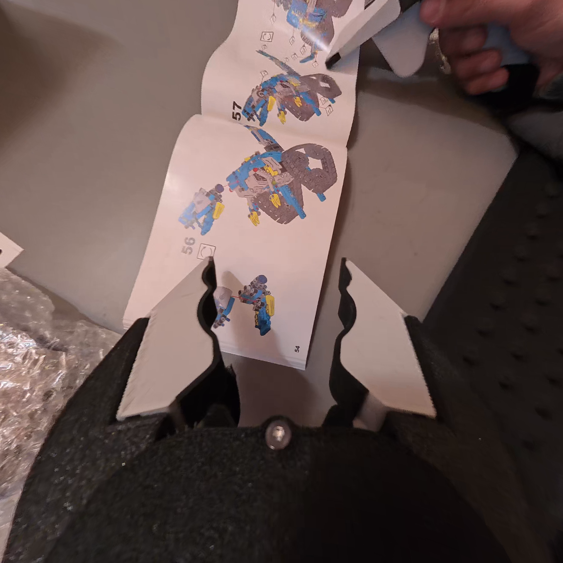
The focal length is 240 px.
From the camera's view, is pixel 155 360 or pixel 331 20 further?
pixel 331 20

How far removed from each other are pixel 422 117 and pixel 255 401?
0.281 metres

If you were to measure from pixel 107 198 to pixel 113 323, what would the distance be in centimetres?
9.8

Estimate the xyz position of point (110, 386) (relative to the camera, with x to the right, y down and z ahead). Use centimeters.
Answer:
(-4.7, 2.9, 6.5)

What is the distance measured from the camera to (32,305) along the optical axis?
0.134 meters

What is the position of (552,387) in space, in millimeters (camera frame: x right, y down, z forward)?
(164, 64, 143)

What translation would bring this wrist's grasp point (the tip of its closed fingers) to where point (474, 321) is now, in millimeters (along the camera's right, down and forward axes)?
(126, 41, 2)

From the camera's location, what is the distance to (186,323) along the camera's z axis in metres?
0.085

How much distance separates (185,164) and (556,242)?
0.924 ft

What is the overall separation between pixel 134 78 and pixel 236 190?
0.504 ft

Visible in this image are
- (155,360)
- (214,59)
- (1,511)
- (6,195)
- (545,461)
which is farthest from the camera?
(214,59)

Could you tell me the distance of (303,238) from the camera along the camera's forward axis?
0.178 m

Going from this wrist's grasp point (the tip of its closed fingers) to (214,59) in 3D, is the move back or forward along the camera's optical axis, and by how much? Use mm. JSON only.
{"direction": "forward", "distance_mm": 51}

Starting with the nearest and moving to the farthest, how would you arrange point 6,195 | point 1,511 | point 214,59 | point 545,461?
1. point 1,511
2. point 545,461
3. point 6,195
4. point 214,59

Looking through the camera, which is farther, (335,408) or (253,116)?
(253,116)

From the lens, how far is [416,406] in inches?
2.40

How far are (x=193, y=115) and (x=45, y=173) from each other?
12.5 centimetres

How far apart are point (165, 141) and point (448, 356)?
0.872 ft

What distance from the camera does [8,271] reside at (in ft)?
0.510

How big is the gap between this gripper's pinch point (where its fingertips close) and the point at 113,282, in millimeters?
121

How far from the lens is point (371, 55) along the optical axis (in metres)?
0.236

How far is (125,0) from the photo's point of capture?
23.7 centimetres

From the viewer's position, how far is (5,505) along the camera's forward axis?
0.330ft

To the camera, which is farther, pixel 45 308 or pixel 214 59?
pixel 214 59

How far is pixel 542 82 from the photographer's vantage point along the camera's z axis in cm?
19.0

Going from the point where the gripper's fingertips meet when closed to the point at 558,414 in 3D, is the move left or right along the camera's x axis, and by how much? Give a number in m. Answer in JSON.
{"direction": "right", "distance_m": 0.163}

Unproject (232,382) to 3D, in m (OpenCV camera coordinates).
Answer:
(-0.032, 0.066, 0.155)
